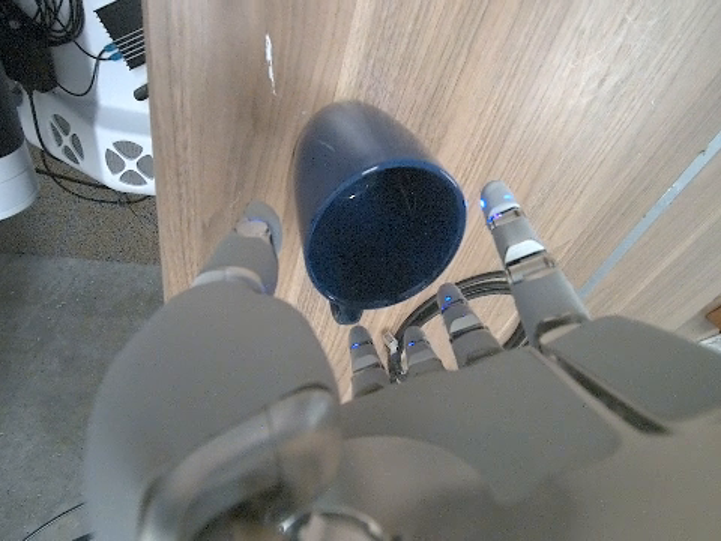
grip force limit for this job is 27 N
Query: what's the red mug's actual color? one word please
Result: blue
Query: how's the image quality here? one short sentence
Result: it's a bit grainy and soft, but the main things are easy to make out.
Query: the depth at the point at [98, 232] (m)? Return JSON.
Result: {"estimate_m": 1.195}
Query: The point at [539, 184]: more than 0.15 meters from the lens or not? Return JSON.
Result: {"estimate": true}
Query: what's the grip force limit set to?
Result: 27 N
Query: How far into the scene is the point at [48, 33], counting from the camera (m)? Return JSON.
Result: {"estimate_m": 0.593}
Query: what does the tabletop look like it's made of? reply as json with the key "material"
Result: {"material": "wood"}
